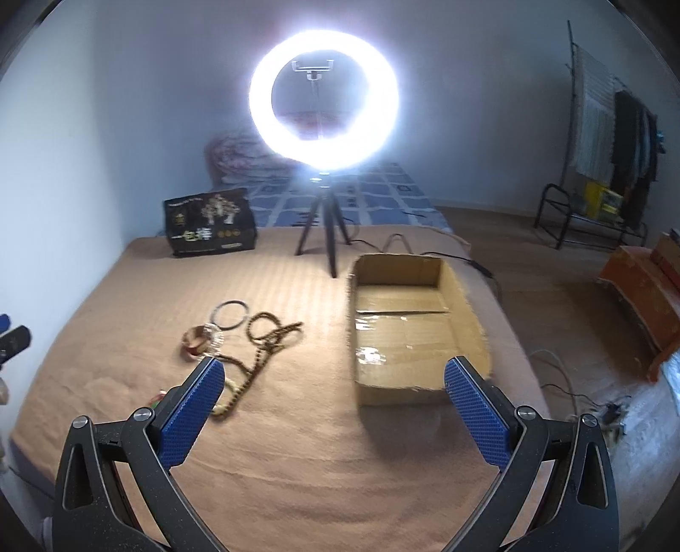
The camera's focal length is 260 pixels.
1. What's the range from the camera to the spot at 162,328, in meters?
roughly 0.401 meters
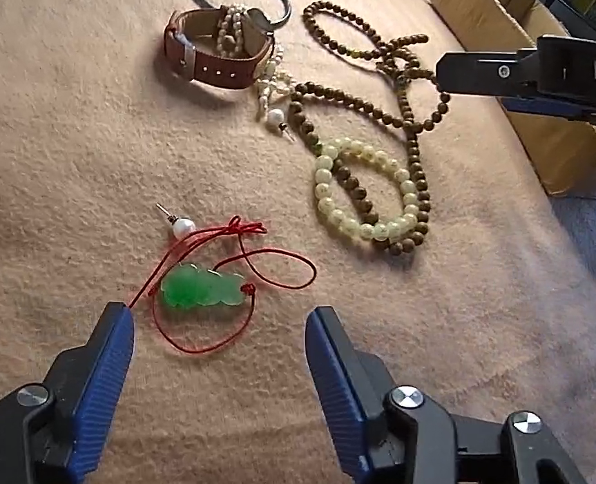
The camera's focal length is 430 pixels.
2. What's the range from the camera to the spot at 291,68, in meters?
roughly 0.233 meters
